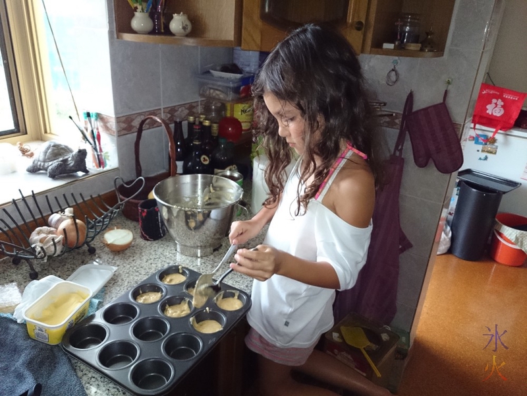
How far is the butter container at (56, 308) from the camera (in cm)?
79.5
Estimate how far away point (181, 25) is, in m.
1.06
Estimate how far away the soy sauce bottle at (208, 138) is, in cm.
138.9
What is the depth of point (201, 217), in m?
1.09
